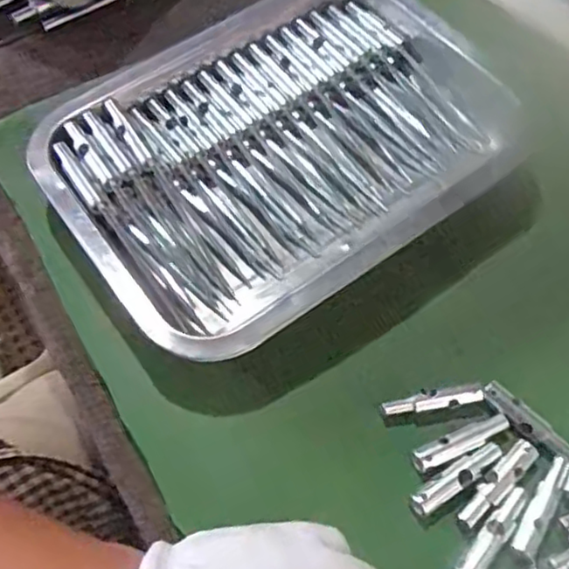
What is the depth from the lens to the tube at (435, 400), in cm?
33.2
